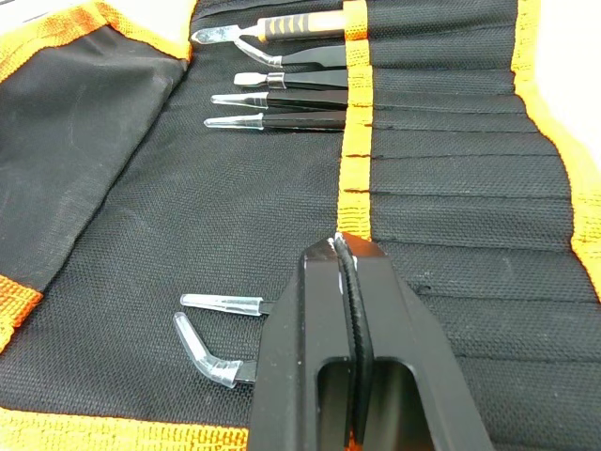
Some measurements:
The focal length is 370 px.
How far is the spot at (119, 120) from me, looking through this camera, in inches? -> approx. 6.0 in
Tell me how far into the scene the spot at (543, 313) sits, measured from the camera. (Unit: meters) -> approx. 0.090 m
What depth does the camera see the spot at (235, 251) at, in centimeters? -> approx. 11.1 cm
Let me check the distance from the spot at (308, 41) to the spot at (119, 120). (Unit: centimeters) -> approx. 9.1 cm
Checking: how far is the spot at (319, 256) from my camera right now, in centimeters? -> approx. 8.1 cm
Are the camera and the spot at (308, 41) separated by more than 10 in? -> no
